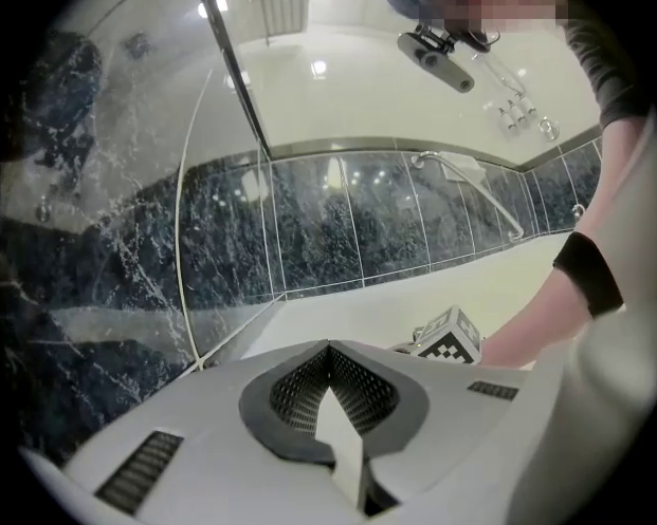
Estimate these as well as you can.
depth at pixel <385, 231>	0.452 meters.
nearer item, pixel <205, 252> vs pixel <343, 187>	Pixel <205, 252>.
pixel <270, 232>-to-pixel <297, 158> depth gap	0.077 meters.
